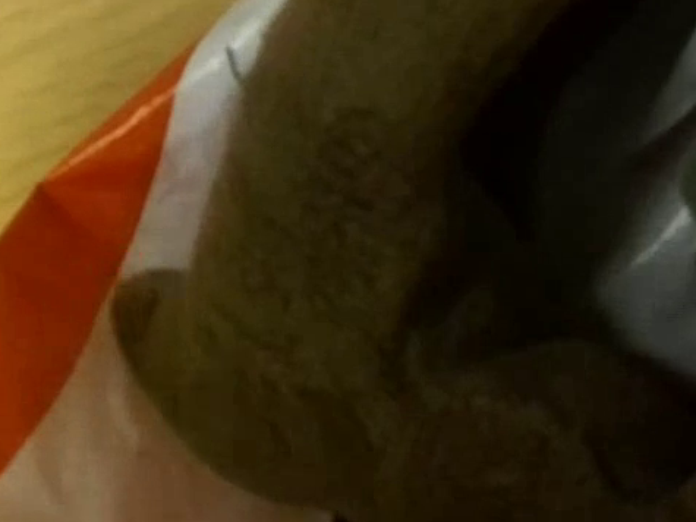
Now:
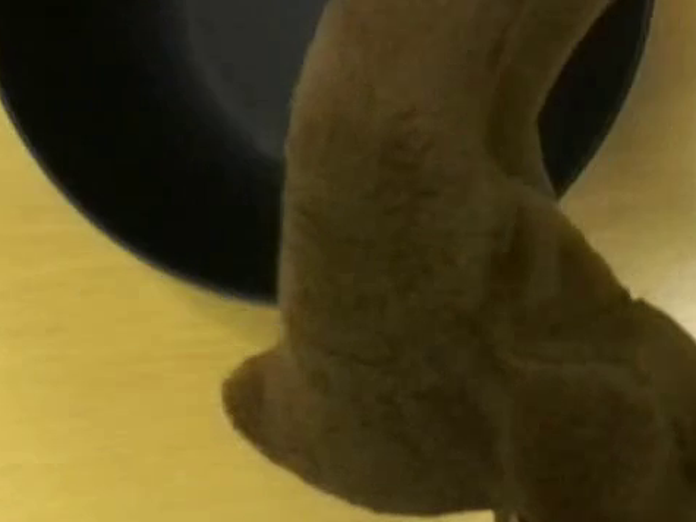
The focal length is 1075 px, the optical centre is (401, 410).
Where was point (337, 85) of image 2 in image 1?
moved
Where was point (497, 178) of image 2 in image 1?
moved
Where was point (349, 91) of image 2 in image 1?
moved
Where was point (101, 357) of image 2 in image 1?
out of view
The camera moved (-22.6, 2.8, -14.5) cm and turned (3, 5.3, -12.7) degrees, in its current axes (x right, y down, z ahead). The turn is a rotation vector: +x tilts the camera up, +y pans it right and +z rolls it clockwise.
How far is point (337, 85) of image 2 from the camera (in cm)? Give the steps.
In image 1: it moved, so can't triangulate
Depth ≈ 12.9 cm
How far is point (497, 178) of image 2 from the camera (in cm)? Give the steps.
In image 1: it moved, so can't triangulate
Depth ≈ 13.4 cm
